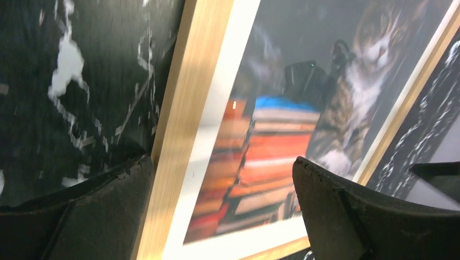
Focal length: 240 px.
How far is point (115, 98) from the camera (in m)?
0.13
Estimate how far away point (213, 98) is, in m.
0.15
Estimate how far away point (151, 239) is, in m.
0.18
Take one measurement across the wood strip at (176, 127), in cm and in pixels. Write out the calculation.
Real size ≈ 2.6 cm
Endpoints: (158, 123), (196, 133)
Size in the image = √((196 − 158)² + (133 − 123)²) = 39 px
